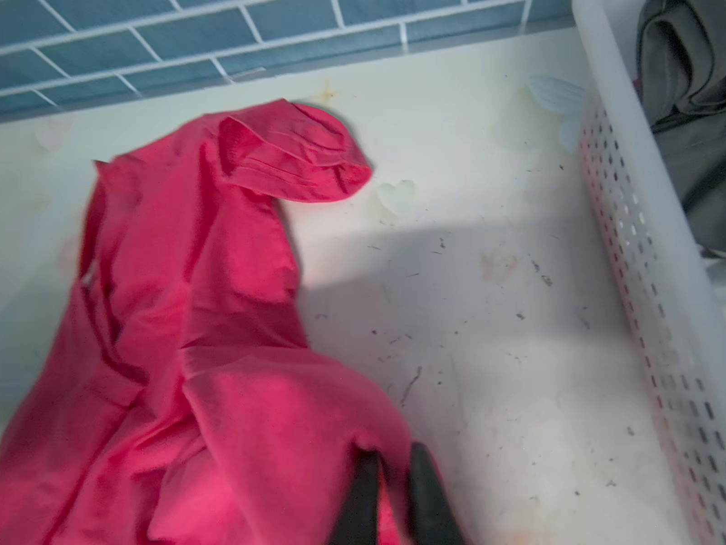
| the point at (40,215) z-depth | 14.0 in. |
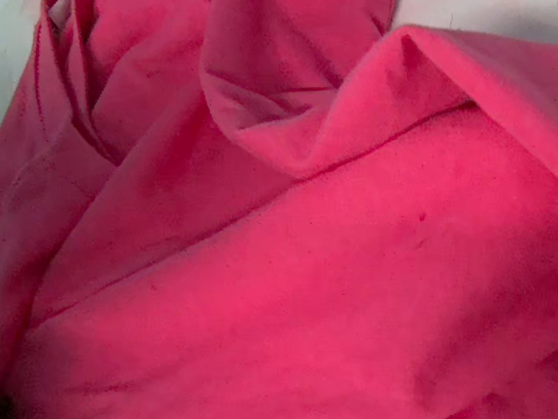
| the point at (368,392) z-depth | 6.9 in. |
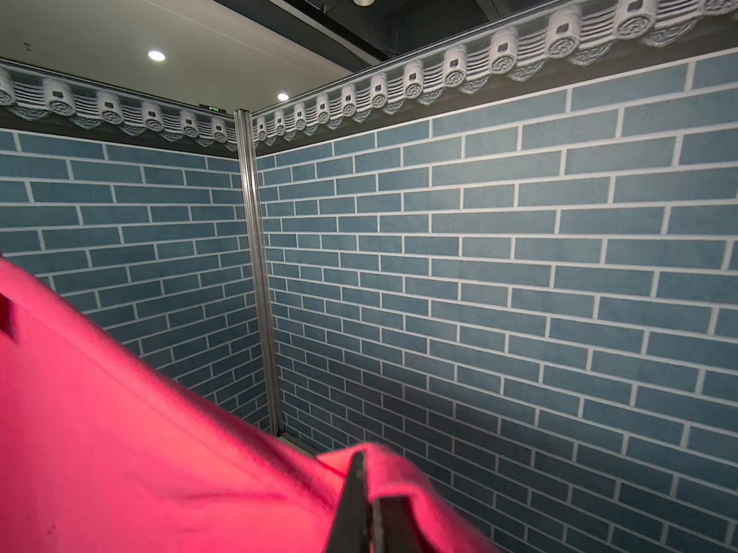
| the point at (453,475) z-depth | 27.3 in. |
